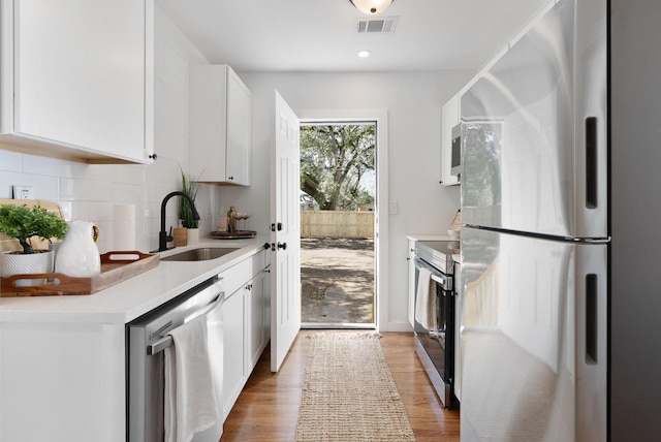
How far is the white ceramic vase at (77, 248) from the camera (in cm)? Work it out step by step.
Edges: (77, 220), (77, 277)
Real span ≈ 18.2 cm
Span in pixels = 277 - 220 = 57 px
Focal length ≈ 390 px
Depth = focal length · real span / span in pixels = 390 · 18.2 / 57 = 124.5 cm
